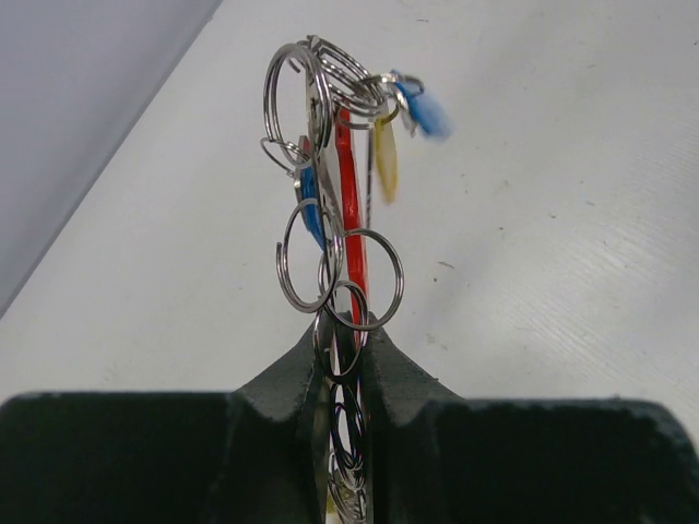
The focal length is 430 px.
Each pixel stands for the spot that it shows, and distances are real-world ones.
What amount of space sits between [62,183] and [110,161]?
0.237ft

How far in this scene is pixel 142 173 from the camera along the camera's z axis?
562 millimetres

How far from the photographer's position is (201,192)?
1.685ft

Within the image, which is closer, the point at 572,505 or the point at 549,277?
the point at 572,505

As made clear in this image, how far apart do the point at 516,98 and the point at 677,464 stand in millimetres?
419

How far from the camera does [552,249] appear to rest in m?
0.354

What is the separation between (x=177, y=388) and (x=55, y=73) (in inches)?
16.07

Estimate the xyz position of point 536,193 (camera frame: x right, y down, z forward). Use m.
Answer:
(0.161, -0.063, 0.368)

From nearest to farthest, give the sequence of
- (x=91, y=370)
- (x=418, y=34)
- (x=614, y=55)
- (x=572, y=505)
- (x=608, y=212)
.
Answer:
(x=572, y=505) → (x=608, y=212) → (x=614, y=55) → (x=418, y=34) → (x=91, y=370)

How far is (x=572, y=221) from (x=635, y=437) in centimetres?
36.4

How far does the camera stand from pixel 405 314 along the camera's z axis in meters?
0.389

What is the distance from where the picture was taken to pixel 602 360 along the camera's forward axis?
0.325 m

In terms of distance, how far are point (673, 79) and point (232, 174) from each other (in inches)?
17.08

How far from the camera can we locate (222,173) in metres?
0.508

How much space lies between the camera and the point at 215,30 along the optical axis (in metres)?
0.566

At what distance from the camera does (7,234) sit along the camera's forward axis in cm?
58.1

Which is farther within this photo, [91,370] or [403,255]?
[91,370]

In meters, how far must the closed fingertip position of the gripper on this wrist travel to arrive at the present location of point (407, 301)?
0.248

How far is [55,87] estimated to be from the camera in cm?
52.3

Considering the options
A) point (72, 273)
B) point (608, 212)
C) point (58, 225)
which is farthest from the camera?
point (58, 225)

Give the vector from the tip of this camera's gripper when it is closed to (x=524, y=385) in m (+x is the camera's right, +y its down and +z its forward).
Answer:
(0.140, 0.078, 0.191)

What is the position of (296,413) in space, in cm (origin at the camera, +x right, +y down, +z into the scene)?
(-0.8, 2.2, 6.3)

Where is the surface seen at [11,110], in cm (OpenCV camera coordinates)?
(-40.4, -18.6, 50.5)

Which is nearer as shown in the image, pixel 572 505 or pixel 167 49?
pixel 572 505

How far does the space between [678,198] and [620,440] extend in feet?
1.258

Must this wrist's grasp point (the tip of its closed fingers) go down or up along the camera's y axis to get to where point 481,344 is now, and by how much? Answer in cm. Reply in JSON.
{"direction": "down", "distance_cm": 4.8}

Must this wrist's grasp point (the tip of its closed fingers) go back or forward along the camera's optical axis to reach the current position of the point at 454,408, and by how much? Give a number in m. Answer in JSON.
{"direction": "back", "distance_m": 0.114}
